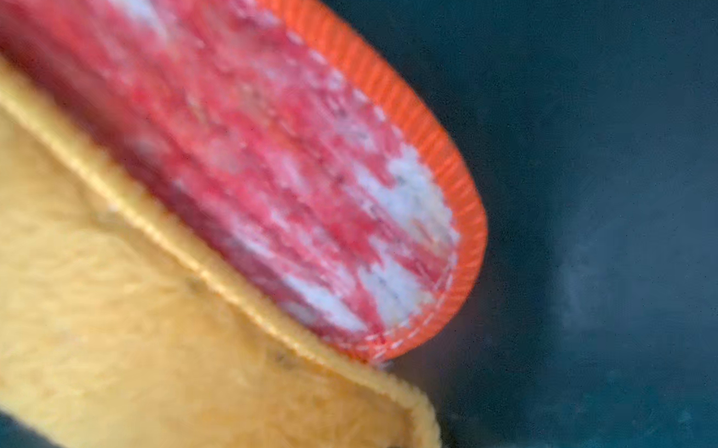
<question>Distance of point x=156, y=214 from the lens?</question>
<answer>Around 7.1cm.</answer>
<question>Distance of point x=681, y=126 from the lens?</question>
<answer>Around 5.8cm.</answer>
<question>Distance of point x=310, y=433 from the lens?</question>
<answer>Around 8.5cm.</answer>
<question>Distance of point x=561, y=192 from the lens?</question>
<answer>Around 6.6cm.</answer>
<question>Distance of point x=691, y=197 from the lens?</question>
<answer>Around 6.1cm.</answer>
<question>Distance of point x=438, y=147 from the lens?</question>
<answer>Around 5.9cm.</answer>
